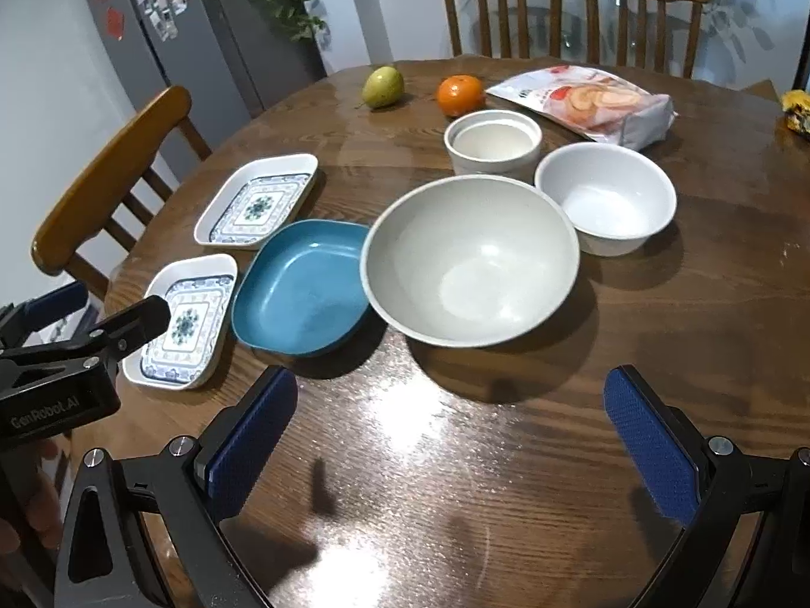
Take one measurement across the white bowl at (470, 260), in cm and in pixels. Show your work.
Real span ≈ 12.9 cm
Edge pixels: (452, 177), (486, 345)
Apparent span = √((486 − 452)² + (345 − 177)²) = 171 px
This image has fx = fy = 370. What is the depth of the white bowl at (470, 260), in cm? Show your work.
Depth = focal length × real span ÷ apparent span = 370 × 12.9 ÷ 171 = 27.9 cm
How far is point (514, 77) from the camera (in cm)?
48.6
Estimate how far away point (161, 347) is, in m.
0.283
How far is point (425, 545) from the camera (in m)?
0.171
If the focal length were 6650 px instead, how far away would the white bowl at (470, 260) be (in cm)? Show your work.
Depth = focal length × real span ÷ apparent span = 6650 × 12.9 ÷ 171 = 501.7 cm
